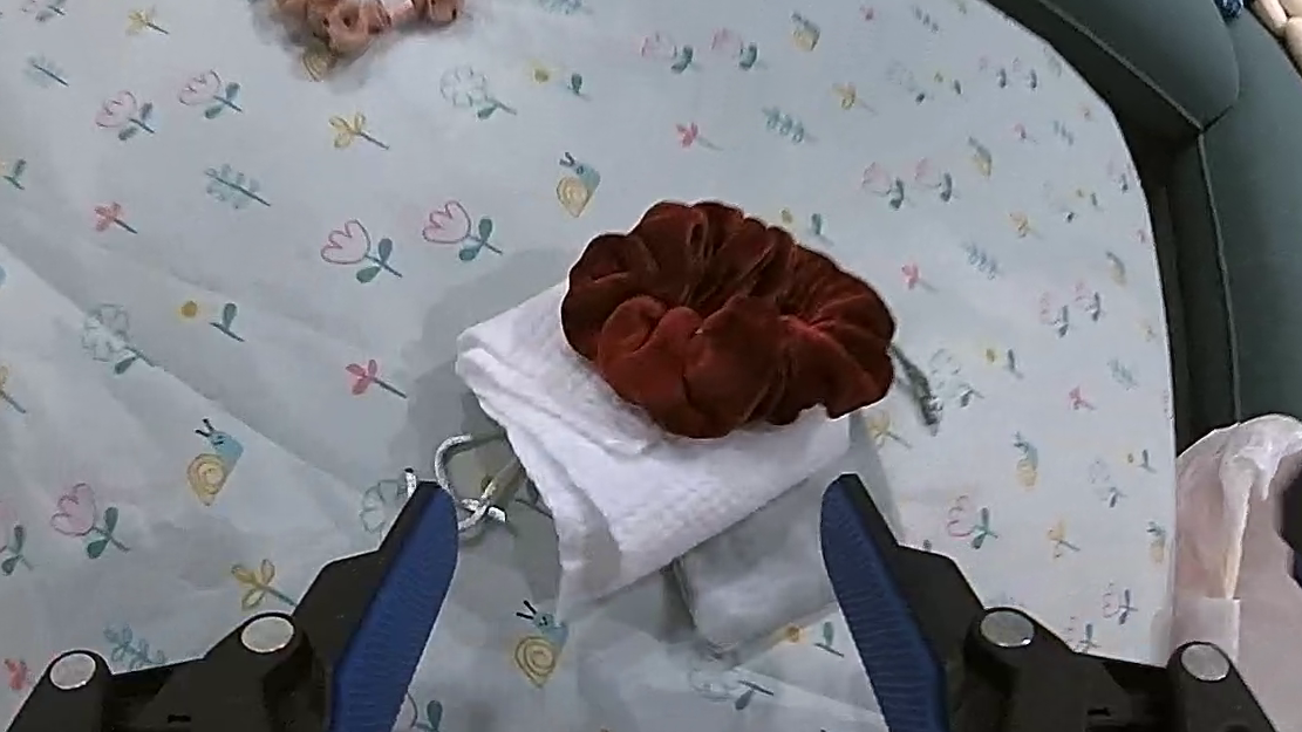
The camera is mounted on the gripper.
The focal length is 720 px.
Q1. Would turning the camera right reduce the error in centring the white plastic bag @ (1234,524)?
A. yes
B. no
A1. A

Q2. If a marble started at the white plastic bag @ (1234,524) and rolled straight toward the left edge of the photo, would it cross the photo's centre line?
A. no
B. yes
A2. B

